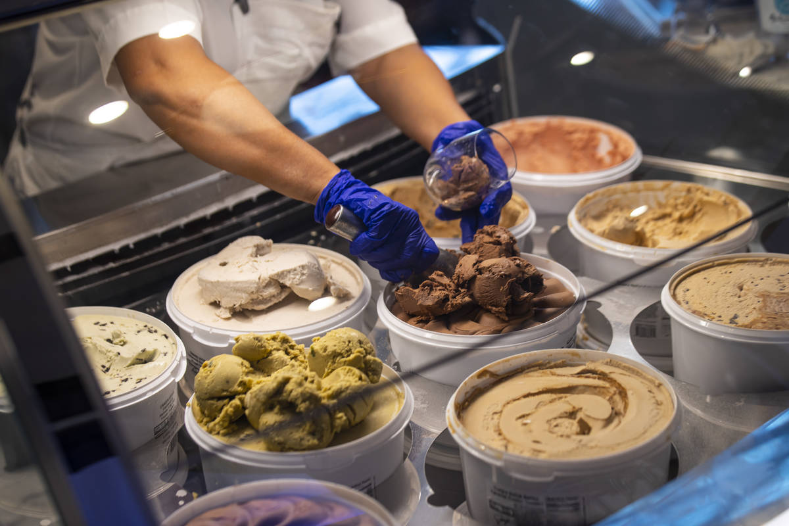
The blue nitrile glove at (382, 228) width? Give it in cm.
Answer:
8.5 cm.
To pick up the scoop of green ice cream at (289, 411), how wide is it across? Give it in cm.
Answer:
9.2 cm.
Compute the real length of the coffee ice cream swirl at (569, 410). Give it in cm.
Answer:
22.3 cm.
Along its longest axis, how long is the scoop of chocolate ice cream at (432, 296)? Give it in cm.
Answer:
8.6 cm.
